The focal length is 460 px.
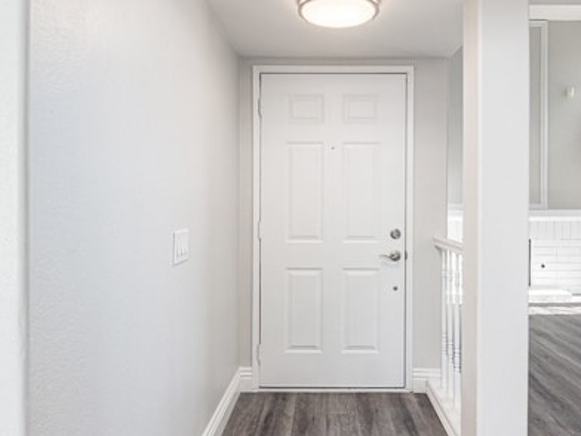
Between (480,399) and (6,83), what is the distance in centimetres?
205

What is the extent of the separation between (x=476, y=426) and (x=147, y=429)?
54.2 inches

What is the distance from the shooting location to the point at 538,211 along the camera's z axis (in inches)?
233

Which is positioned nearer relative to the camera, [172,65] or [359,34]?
[172,65]

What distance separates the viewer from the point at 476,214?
2.00 metres

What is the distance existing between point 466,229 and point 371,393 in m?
1.53

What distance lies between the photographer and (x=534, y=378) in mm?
3339

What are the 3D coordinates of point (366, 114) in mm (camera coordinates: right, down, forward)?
(527, -711, 3067)

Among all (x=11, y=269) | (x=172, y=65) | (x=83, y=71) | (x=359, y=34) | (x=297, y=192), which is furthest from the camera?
(x=297, y=192)

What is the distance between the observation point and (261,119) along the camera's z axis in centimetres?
312

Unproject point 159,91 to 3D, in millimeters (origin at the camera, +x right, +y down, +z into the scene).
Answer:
(-463, -454, 1635)

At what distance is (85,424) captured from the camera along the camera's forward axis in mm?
1204

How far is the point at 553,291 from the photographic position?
5911 mm

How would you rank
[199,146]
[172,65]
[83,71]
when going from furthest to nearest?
[199,146]
[172,65]
[83,71]

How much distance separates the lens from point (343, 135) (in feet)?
10.1

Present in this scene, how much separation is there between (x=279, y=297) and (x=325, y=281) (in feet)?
1.10

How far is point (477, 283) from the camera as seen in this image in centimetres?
198

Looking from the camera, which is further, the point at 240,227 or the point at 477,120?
the point at 240,227

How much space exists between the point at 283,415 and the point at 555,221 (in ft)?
16.0

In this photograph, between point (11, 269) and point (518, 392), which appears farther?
point (518, 392)

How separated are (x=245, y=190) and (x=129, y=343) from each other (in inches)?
71.8

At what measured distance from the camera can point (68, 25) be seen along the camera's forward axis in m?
1.06

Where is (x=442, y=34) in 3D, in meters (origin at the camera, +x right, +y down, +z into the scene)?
(0.90, -1.09, 2.59)
